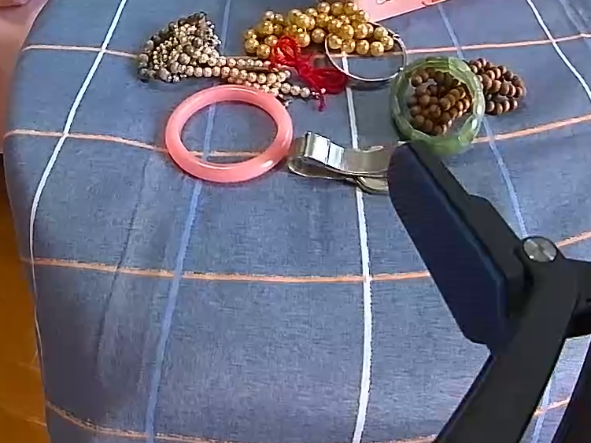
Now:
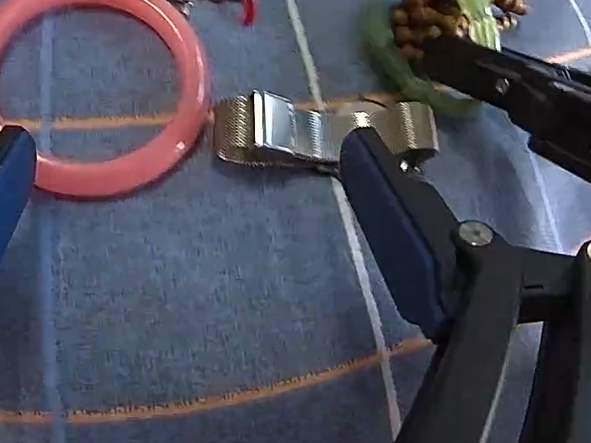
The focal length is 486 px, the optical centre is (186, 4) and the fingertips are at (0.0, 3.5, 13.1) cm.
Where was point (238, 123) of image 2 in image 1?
[298, 149]
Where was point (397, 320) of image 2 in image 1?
[380, 261]
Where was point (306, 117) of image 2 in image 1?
[339, 150]
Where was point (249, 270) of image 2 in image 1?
[297, 223]
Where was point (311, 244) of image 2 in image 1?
[335, 215]
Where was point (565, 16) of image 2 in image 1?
[576, 93]
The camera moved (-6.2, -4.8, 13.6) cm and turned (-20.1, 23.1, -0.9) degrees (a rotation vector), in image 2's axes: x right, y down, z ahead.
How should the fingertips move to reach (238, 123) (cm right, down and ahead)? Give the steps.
Match in image 1: (298, 149)
Lens distortion: small
With the camera's turn undone = (298, 149) rotated by (20.1, -23.1, 0.9) degrees = (96, -28)
Disparity in y = -28 - 123 = -151 px
Pixels from centre = -28 - 4 = -32 px
Depth = (focal length · move down - pixels from centre · move ahead) / disparity = (486 · (-4.8) - (-32) · 13.6) / (-151) = (-2332.8 - (-435.2)) / (-151) = -1897.6 / (-151) = 12.6 cm
Right of the camera = (x - centre x) · depth / focal length = (238 - 186) · 12.6 / 486 = 1.3 cm
Down from the camera = (y - centre y) · depth / focal length = (123 - 4) · 12.6 / 486 = 3.1 cm
From the fingertips = (right, down, depth) - fingertips = (1.3, 3.1, 12.6) - (0.0, 3.5, 13.1) = (1.3, -0.4, -0.5) cm
Is that point where the fingertips would close? yes
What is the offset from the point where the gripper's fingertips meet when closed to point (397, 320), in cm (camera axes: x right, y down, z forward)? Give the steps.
Match in image 1: (380, 261)
Lens distortion: significant, but it mostly cancels in the depth
With the camera's turn undone = (380, 261) rotated by (20.1, -23.1, 0.9) degrees = (162, 60)
Disparity in y = 60 - 320 = -260 px
Pixels from centre = 60 - 4 = 56 px
Depth = (focal length · move down - pixels from centre · move ahead) / disparity = (486 · (-4.8) - 56 · 13.6) / (-260) = (-2332.8 - 761.6) / (-260) = -3094.4 / (-260) = 11.9 cm
Right of the camera ≈ 6.7 cm
Down from the camera ≈ 10.0 cm
From the fingertips = (right, down, depth) - fingertips = (6.7, 10.0, 11.9) - (0.0, 3.5, 13.1) = (6.7, 6.5, -1.2) cm
Is that point where the fingertips would close? no
